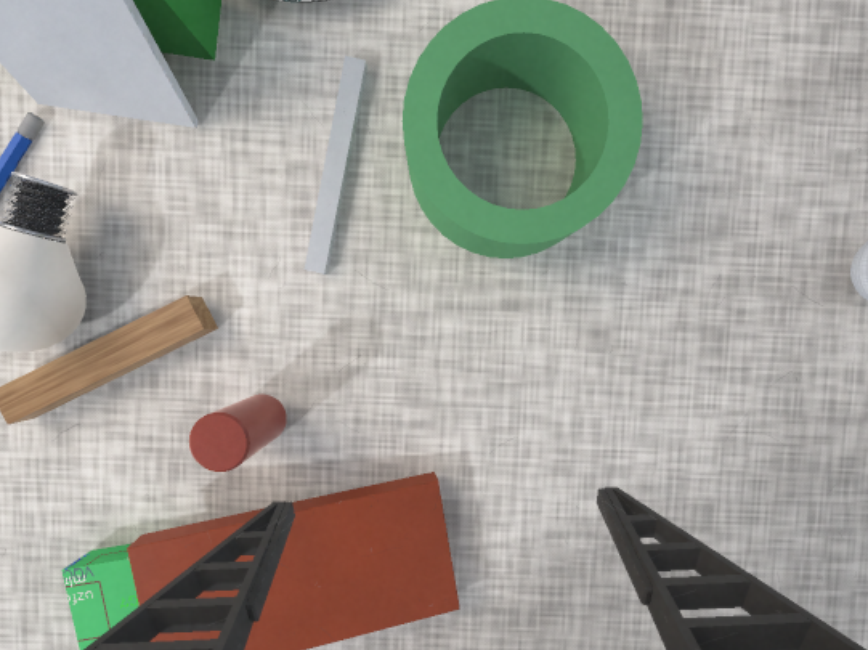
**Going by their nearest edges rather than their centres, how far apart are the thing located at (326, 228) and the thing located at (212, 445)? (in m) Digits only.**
0.072

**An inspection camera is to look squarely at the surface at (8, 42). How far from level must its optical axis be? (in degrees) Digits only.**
22

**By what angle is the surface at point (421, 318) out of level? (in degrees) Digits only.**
0

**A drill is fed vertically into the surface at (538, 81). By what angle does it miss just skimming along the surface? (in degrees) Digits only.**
0

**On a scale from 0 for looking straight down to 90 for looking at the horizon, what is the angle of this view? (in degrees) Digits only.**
0

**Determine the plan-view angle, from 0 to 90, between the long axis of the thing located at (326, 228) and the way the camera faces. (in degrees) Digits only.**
15

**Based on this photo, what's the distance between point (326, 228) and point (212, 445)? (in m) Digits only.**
0.121

